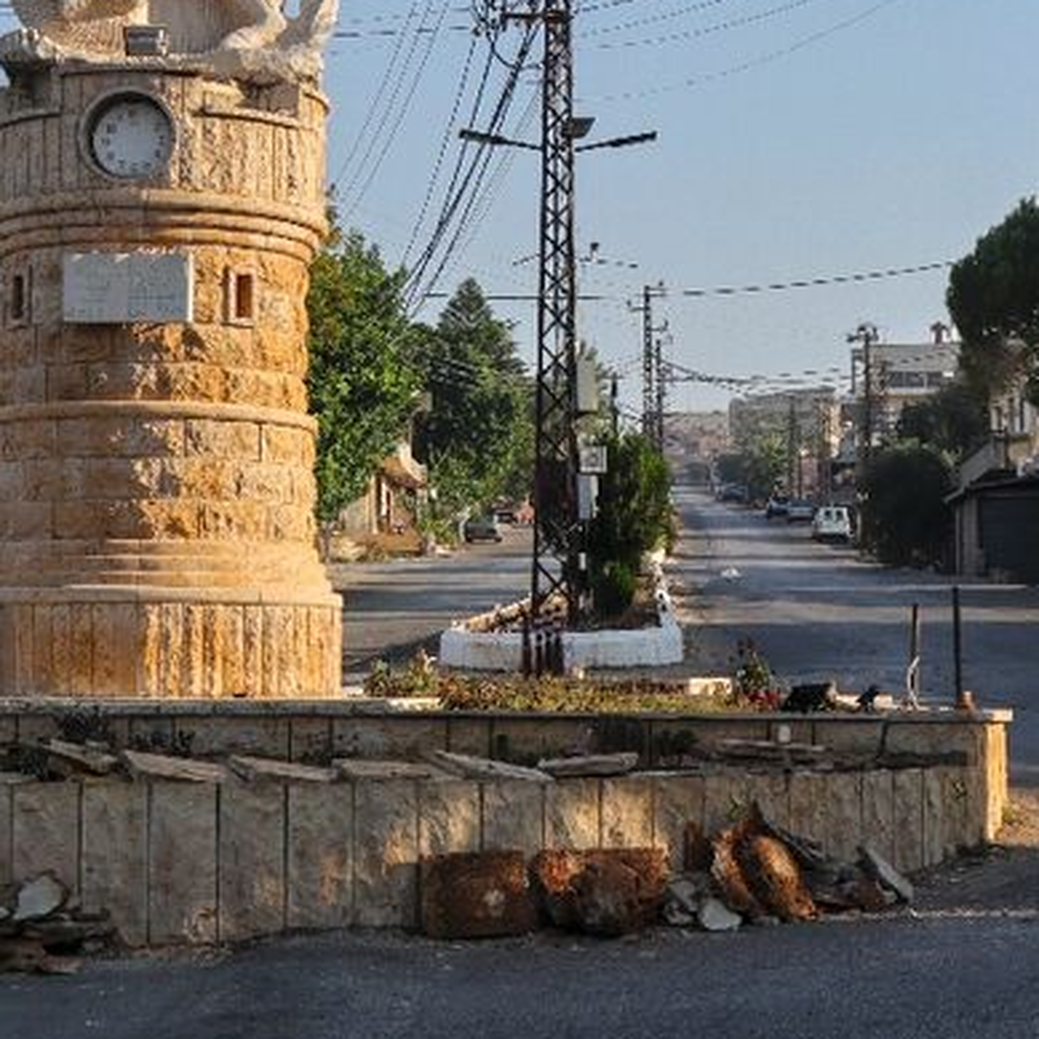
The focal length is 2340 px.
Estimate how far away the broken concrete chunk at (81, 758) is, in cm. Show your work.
Edge pixels: (43, 751), (120, 766)
Actual size ≈ 38.6 cm
Size in the image = √((120 - 43)² + (766 - 751)²) = 78 px
Depth = focal length · actual size / size in the image = 2340 · 38.6 / 78 = 1158.0 cm
